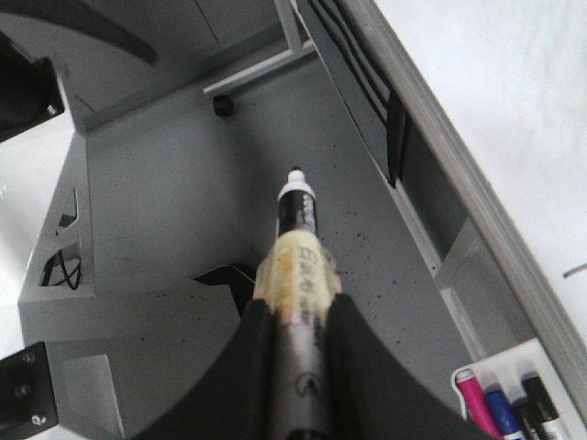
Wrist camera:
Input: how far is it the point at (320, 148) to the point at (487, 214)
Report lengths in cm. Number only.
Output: 98
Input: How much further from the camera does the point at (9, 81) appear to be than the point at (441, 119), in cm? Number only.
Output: 13
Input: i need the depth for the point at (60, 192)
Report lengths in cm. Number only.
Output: 46
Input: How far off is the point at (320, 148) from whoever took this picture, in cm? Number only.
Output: 122
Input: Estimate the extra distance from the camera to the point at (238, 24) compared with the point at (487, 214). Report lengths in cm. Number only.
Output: 96
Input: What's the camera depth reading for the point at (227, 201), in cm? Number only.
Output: 122
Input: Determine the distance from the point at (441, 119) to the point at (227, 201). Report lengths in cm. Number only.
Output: 99
